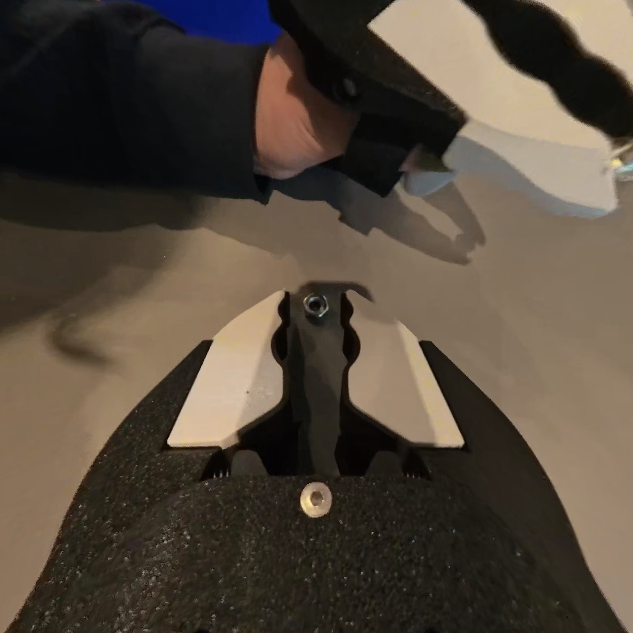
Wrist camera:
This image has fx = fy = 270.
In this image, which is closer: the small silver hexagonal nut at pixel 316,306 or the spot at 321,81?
the spot at 321,81

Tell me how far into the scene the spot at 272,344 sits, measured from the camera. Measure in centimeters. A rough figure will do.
about 9 centimeters

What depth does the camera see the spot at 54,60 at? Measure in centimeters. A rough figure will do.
about 12 centimeters

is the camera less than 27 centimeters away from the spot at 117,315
yes

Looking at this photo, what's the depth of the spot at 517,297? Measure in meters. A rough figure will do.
about 0.17 meters

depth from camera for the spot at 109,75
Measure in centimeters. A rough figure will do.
about 13 centimeters

